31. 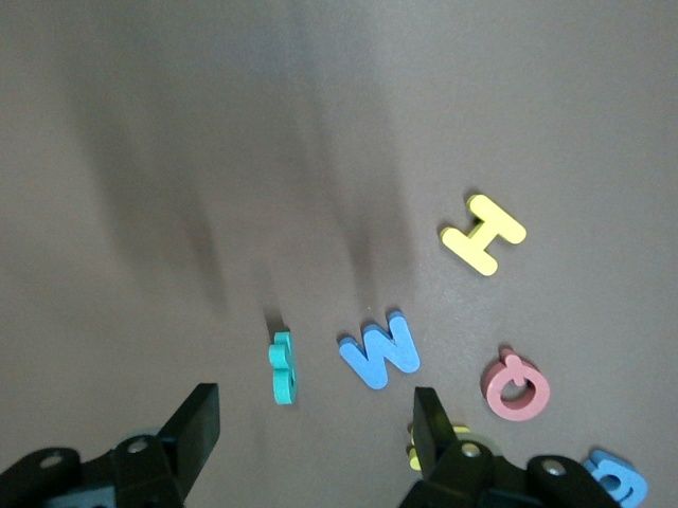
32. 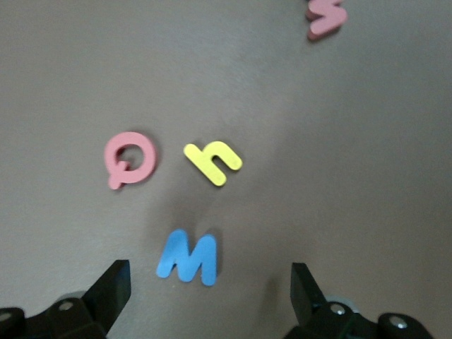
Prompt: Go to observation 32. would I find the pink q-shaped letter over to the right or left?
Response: left

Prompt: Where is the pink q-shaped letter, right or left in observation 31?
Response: right

